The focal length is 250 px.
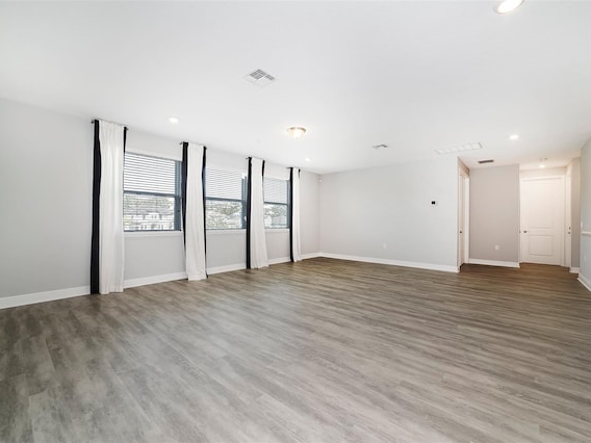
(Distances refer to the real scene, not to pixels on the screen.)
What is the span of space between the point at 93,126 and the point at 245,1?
12.3 ft

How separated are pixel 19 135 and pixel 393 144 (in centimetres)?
603

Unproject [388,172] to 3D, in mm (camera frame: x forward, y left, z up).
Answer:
(7008, -2672, 1409)

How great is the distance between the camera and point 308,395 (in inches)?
67.1

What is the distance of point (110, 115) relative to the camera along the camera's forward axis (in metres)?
3.95

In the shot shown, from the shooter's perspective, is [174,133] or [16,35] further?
[174,133]

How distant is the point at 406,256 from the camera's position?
6638 mm

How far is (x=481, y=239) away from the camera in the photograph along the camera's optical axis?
22.8 ft

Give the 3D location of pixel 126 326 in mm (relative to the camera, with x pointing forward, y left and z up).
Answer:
(2907, 1911, -1187)

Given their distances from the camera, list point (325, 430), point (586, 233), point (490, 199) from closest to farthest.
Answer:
point (325, 430), point (586, 233), point (490, 199)

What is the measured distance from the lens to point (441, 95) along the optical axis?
9.85 ft

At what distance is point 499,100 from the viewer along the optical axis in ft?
10.1

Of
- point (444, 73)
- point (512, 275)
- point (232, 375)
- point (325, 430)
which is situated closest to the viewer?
point (325, 430)

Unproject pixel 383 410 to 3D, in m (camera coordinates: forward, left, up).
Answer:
(1.55, -0.56, -1.19)

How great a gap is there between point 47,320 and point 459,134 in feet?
21.6

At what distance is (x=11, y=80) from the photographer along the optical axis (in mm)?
3031

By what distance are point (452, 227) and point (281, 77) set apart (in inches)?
209

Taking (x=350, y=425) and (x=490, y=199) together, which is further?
(x=490, y=199)

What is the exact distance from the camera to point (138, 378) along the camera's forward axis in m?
1.95

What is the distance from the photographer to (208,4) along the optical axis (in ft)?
6.14

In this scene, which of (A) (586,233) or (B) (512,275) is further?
(B) (512,275)

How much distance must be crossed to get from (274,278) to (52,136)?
4271 millimetres

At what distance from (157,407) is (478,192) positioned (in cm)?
846
